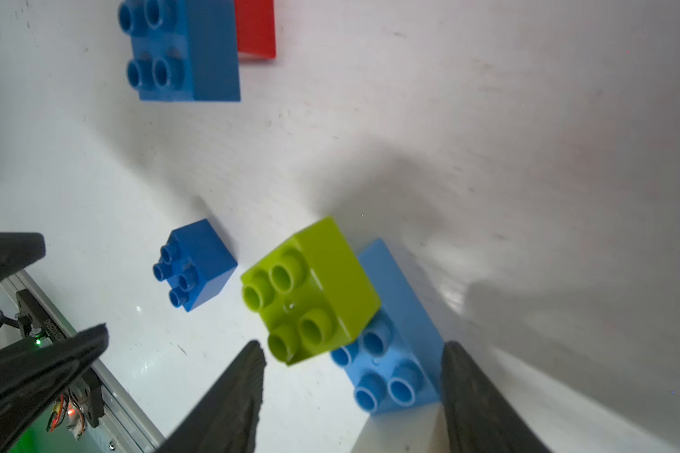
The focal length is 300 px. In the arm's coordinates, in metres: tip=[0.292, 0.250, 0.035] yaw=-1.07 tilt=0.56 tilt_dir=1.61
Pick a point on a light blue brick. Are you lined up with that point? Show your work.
Light blue brick: at (391, 362)
Going straight down, the gripper lands at: (352, 350)
Error right in the image: about 0.013 m
Error up in the image: about -0.001 m
Image right, in the arm's axes = (cos(yaw), sin(yaw)) = (cos(-1.07), sin(-1.07)) = (0.480, -0.877)
Image up, in the arm's axes = (-sin(yaw), cos(yaw)) = (0.877, 0.480)
Move = error right * image right + error up * image up = 0.013 * (0.480, -0.877) + (-0.001) * (0.877, 0.480) = (0.005, -0.012) m
Goal = tip + move = (0.292, 0.250) + (0.005, -0.012) = (0.297, 0.238) m
Distance to move = sqrt(0.005^2 + (-0.012)^2) = 0.013 m
Lined up (within 0.02 m)? 0.013 < 0.02, so yes
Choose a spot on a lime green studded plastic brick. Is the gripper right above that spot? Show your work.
Lime green studded plastic brick: at (310, 293)
Going straight down, the gripper lands at: (352, 350)
Error right in the image: about -0.006 m
Error up in the image: about 0.024 m
Image right, in the arm's axes = (cos(yaw), sin(yaw)) = (cos(-1.07), sin(-1.07)) = (0.480, -0.877)
Image up, in the arm's axes = (-sin(yaw), cos(yaw)) = (0.877, 0.480)
Move = error right * image right + error up * image up = -0.006 * (0.480, -0.877) + 0.024 * (0.877, 0.480) = (0.018, 0.017) m
Goal = tip + move = (0.292, 0.250) + (0.018, 0.017) = (0.310, 0.267) m
Distance to move = sqrt(0.018^2 + 0.017^2) = 0.025 m
Lined up (within 0.02 m)? 0.025 >= 0.02, so no
